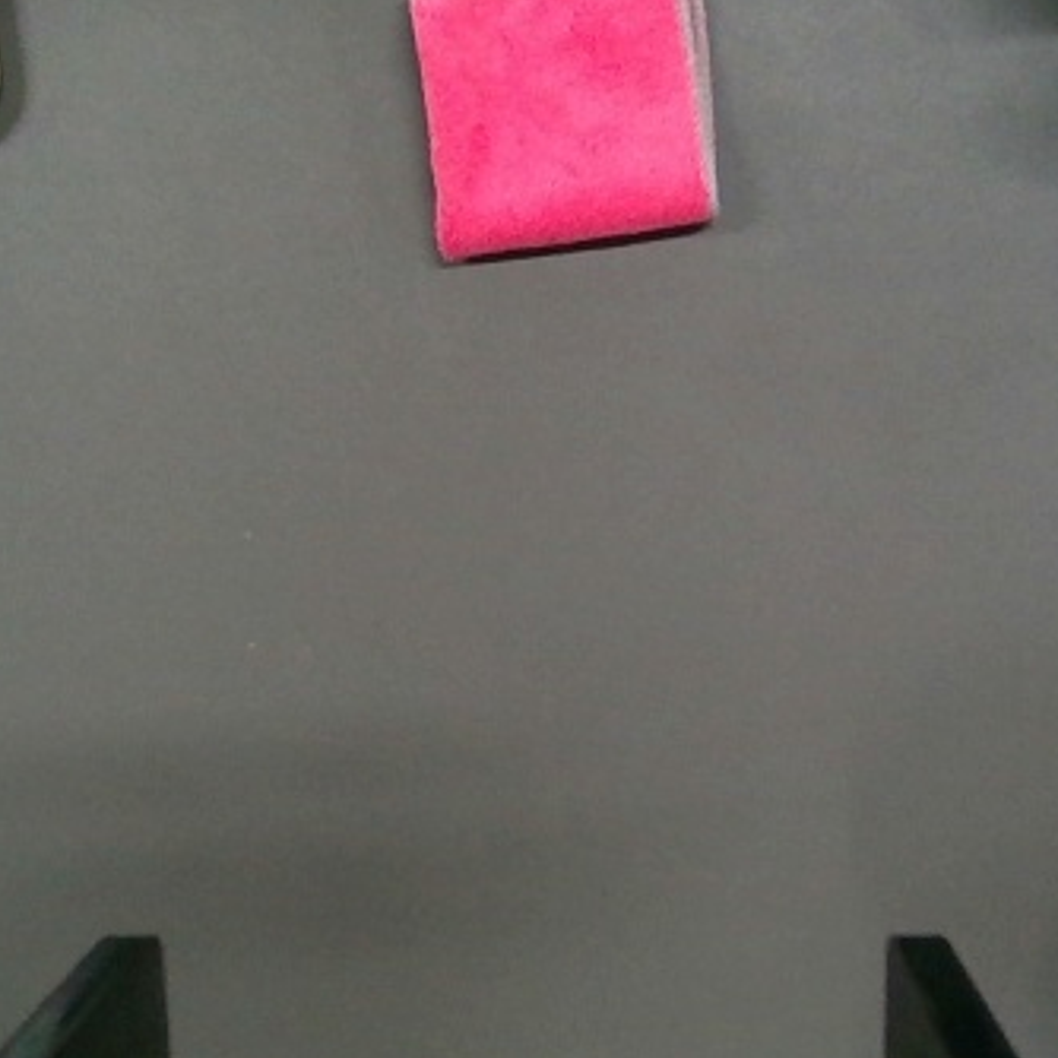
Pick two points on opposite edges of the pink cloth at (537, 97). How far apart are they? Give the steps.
True size ≈ 11.6 cm
Endpoints: (428, 109), (705, 79)
Size in pixels = √((705 - 428)² + (109 - 79)²) = 279 px
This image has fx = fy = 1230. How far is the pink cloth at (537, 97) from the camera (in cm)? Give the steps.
Distance = focal length · true size / size in pixels = 1230 · 11.6 / 279 = 51.1 cm
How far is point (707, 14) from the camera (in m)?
0.520
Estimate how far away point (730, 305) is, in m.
0.541
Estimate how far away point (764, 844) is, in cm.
58.4
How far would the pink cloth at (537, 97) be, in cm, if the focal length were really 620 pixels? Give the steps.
Distance = focal length · true size / size in pixels = 620 · 11.6 / 279 = 25.8 cm
